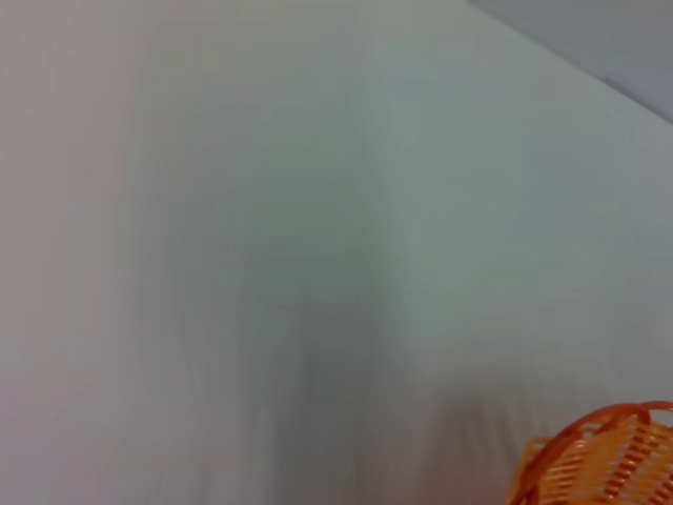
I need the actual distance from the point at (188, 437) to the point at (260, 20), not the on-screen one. approx 179 mm
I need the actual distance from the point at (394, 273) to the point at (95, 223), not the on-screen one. approx 128 mm
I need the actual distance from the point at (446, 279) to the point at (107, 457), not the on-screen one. approx 172 mm
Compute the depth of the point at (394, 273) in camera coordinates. That's 277 mm.
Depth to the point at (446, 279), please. I'd estimate 297 mm.
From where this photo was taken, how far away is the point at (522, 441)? It's about 291 mm away.
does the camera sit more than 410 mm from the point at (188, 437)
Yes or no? no
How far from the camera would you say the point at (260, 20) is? About 280 mm from the camera.
